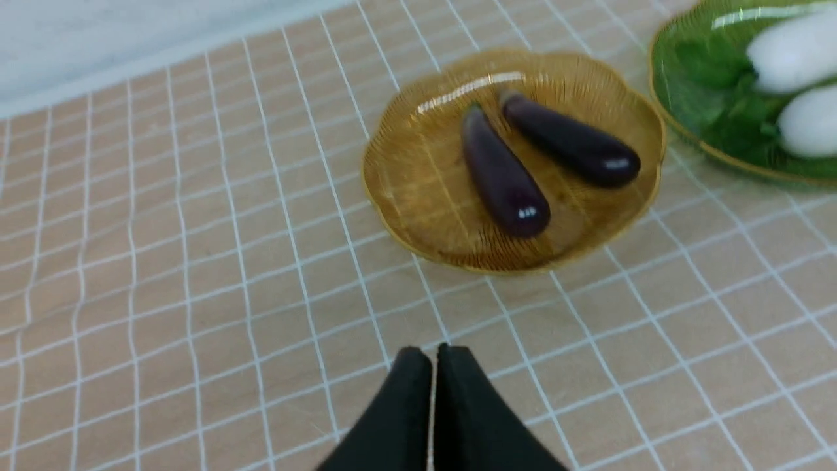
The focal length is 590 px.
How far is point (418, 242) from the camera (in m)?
0.480
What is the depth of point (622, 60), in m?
0.582
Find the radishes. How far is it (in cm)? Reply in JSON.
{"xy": [794, 48], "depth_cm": 47.7}
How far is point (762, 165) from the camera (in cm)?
46.7
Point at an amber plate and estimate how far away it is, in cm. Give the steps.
Location: (418, 190)
Edges: (364, 154), (660, 169)
Apparent span = √((660 - 364)² + (169 - 154)²) = 296 px
Actual span ≈ 24.3 cm
Depth = focal length × actual span / apparent span = 590 × 24.3 / 296 = 48.4 cm
